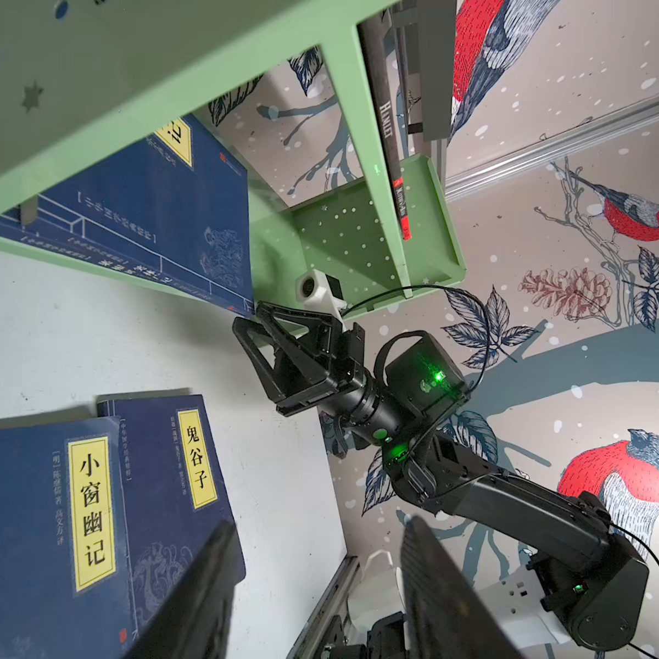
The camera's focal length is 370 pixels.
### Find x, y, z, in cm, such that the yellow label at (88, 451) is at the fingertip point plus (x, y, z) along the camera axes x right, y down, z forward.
(-17.5, 4.2, 18.8)

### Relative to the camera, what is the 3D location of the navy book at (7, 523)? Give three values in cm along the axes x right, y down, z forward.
(-19.1, 11.6, 22.7)

